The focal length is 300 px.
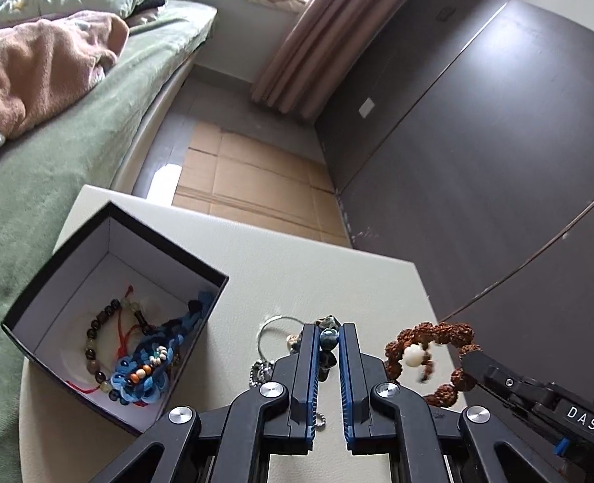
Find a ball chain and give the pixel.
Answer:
(262,373)

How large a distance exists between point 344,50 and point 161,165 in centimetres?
108.2

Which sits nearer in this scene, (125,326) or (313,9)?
(125,326)

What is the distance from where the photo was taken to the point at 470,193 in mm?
710

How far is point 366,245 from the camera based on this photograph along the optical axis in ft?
3.51

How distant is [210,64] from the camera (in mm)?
1394

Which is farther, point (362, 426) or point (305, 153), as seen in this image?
point (305, 153)

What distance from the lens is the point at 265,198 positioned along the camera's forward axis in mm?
1082

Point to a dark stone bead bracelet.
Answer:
(328,342)

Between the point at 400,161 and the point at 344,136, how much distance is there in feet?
1.56

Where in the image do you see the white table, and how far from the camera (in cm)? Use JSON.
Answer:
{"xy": [238, 268], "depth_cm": 27.0}

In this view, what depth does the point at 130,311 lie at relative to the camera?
0.18 meters

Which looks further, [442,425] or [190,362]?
[190,362]

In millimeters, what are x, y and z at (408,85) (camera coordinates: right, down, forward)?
(441, -651, 1028)

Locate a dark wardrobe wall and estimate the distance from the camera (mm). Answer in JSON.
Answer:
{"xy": [516, 162], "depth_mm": 588}

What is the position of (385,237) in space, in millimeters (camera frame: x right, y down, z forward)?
(304, -14, 987)

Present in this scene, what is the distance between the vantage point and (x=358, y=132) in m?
1.28

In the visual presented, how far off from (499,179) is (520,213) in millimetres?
118

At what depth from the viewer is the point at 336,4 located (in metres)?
1.07

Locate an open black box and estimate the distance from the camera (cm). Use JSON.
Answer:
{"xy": [108, 320], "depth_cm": 17.3}

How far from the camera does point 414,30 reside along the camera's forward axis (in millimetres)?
1047

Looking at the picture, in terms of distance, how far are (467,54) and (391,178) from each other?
57.5 cm
